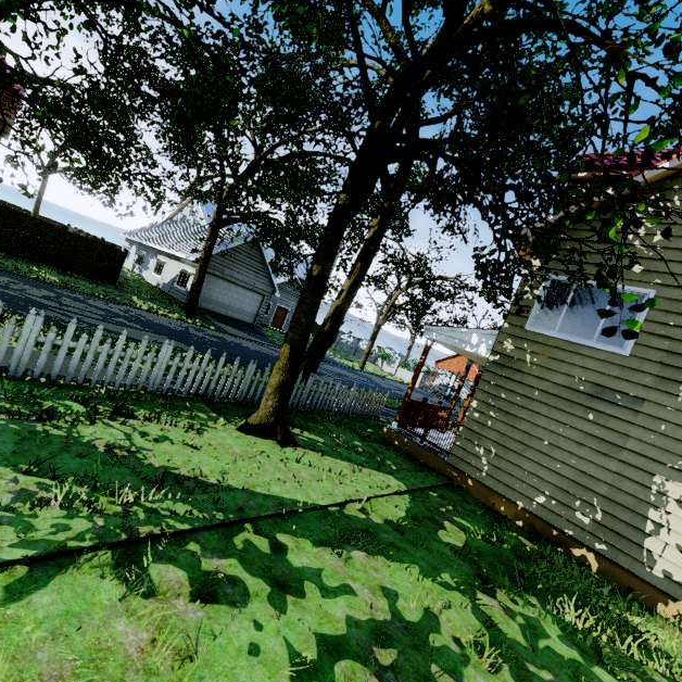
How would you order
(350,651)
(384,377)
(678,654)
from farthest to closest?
(384,377) → (678,654) → (350,651)

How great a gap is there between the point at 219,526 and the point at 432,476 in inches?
230

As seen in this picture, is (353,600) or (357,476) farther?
(357,476)

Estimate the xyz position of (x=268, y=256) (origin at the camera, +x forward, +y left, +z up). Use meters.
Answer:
(34.68, 7.23, 8.37)

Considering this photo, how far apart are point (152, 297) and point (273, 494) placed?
68.6 ft

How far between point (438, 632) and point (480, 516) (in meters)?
4.05

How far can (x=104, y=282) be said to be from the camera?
1939 cm

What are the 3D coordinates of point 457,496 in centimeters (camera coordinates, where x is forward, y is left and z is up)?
(767, -257, -345)

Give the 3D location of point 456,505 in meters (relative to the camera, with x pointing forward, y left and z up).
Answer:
(7.12, -2.37, -3.38)

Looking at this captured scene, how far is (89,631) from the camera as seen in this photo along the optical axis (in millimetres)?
2296

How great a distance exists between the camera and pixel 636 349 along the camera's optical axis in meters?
6.84

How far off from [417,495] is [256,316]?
72.0 feet

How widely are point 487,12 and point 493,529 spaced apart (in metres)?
7.83

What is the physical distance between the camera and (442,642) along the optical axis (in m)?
3.39

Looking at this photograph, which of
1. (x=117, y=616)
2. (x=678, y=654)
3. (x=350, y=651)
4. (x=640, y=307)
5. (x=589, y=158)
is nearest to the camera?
(x=640, y=307)

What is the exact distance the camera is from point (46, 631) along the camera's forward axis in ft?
7.23

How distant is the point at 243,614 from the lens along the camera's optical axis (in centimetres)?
286

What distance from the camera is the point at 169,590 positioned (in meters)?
2.76

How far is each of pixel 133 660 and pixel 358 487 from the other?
419 centimetres

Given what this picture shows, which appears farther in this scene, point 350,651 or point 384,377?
point 384,377

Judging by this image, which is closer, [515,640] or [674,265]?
[515,640]

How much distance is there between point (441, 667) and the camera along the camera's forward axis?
310 cm

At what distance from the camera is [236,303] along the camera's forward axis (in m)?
25.2
